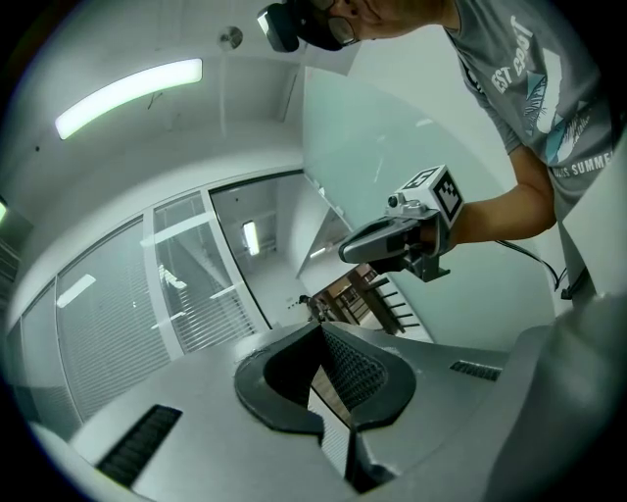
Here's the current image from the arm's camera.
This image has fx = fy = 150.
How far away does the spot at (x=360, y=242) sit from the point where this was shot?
6.9 inches
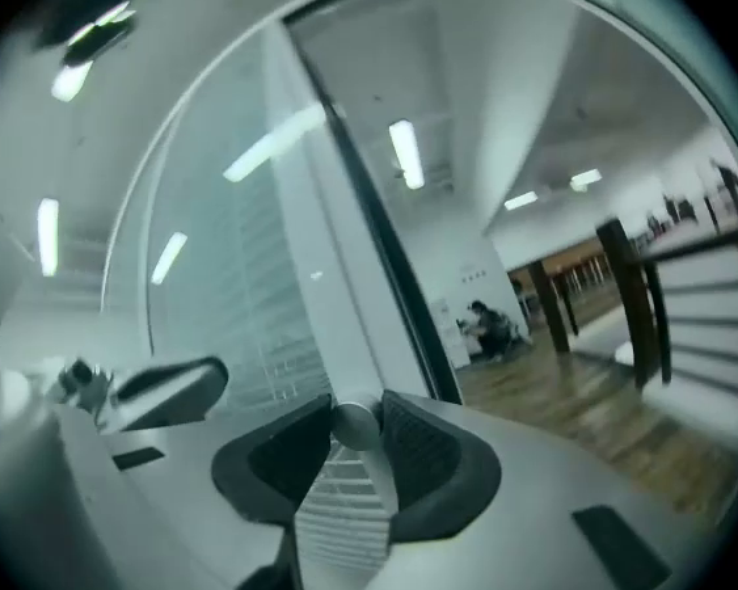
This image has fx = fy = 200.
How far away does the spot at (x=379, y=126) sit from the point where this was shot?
80.5 inches
